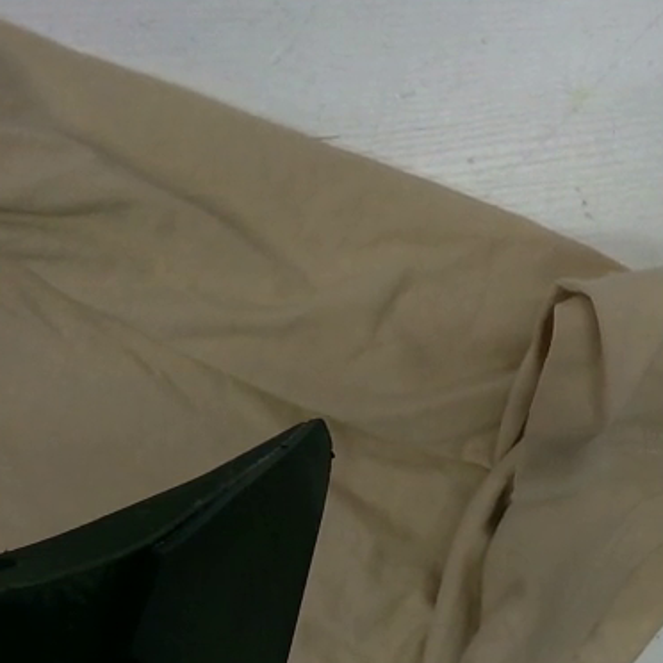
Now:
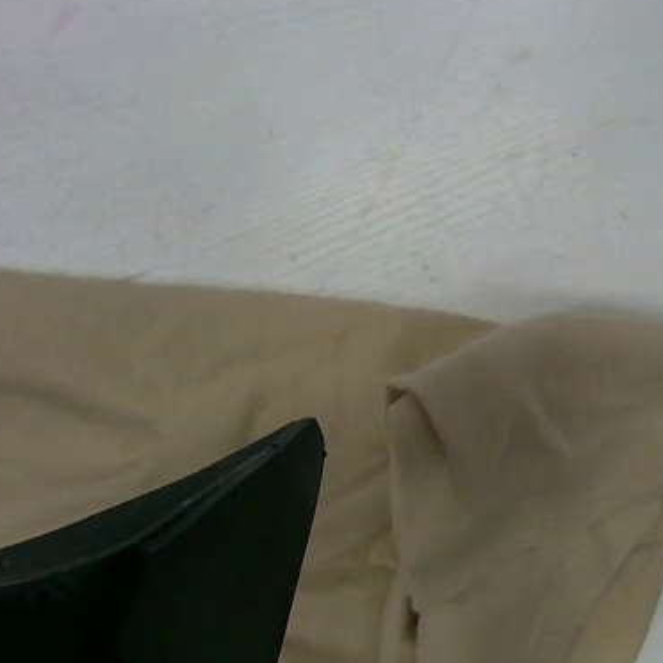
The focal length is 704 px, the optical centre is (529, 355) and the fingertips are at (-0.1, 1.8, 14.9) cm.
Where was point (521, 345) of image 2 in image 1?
out of view
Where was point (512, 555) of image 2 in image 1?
[606, 477]
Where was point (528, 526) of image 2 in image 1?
[629, 455]
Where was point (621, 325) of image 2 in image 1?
out of view
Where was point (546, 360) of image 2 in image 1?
out of view
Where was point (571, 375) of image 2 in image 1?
out of view
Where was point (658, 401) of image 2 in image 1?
out of view
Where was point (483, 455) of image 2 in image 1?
[627, 371]
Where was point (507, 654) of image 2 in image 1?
[574, 569]
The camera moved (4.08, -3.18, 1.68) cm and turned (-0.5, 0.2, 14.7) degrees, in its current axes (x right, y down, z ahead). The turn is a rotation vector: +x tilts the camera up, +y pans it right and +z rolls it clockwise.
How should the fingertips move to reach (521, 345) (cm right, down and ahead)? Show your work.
Match in image 1: out of view, so can't triangulate
Depth by eye ≈ 20.4 cm
Right of the camera = (x - centre x) × depth / focal length = (521 - 529) × 20.4 / 704 = -0.2 cm
Down from the camera = (y - centre y) × depth / focal length = (345 - 355) × 20.4 / 704 = -0.3 cm
From the fingertips = (right, down, depth) - fingertips = (-0.2, -0.3, 20.4) - (-0.1, 1.8, 14.9) = (-0.1, -2.1, 5.5) cm
Between the fingers? no
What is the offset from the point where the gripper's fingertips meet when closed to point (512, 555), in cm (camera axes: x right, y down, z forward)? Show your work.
Match in image 1: (606, 477)
Lens distortion: small
Without the rotation = (606, 477) rotated by (0.5, -0.2, -14.7) degrees = (631, 448)
Shift in x = 631 - 512 = 119 px
Pixels from centre = 631 - 529 = 102 px
Depth = (focal length × move right - pixels from centre × move ahead) / shift = (704 × 4.08 - 102 × 1.68) / 119 = (2872.32 - 171.36) / 119 = 2700.96 / 119 = 22.7 cm
Right of the camera = (x - centre x) × depth / focal length = (512 - 529) × 22.7 / 704 = -0.5 cm
Down from the camera = (y - centre y) × depth / focal length = (555 - 355) × 22.7 / 704 = 6.4 cm
From the fingertips = (right, down, depth) - fingertips = (-0.5, 6.4, 22.7) - (-0.1, 1.8, 14.9) = (-0.4, 4.6, 7.8) cm
Between the fingers? no
